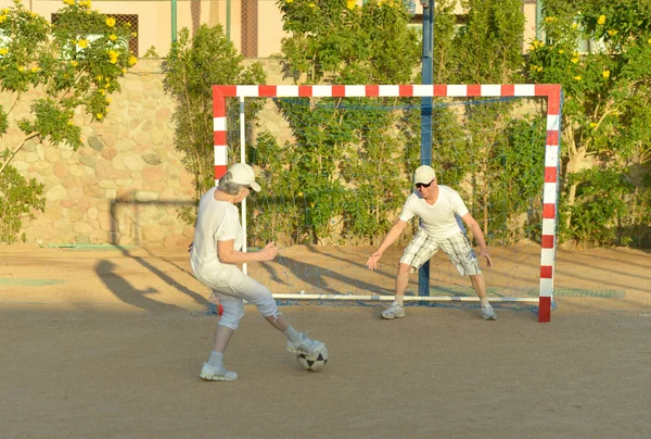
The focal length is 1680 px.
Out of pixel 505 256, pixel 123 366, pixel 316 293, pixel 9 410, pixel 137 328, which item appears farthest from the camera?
pixel 505 256

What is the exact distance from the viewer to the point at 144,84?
2377 centimetres

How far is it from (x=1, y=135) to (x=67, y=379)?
13.1 metres

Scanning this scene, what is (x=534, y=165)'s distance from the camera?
22609 mm

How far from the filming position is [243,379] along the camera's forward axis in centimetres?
1109

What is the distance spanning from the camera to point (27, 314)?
48.8 feet

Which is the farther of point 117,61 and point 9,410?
point 117,61

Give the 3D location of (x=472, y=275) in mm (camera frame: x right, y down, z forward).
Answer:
(1301, 495, 14866)

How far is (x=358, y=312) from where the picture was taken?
15.4m

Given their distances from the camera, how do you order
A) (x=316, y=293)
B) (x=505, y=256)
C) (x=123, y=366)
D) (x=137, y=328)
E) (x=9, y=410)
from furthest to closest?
(x=505, y=256) → (x=316, y=293) → (x=137, y=328) → (x=123, y=366) → (x=9, y=410)

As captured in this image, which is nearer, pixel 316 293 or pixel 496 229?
pixel 316 293

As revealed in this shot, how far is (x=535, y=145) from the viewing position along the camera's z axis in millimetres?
22723

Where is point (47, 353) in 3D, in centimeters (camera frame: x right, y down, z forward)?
(-204, 98, 1232)

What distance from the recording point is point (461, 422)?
9.39 metres

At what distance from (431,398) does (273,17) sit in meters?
20.6

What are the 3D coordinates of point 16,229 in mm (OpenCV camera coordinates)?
(-4330, 145, 23558)

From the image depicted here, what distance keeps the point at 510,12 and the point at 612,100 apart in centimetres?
184

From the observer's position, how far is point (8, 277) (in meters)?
18.5

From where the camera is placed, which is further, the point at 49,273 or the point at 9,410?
the point at 49,273

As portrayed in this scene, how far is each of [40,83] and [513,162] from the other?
22.0 feet

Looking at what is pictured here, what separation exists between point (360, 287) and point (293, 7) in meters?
6.43

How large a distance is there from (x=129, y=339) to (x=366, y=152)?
10.0 meters

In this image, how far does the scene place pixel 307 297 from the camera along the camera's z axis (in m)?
16.2
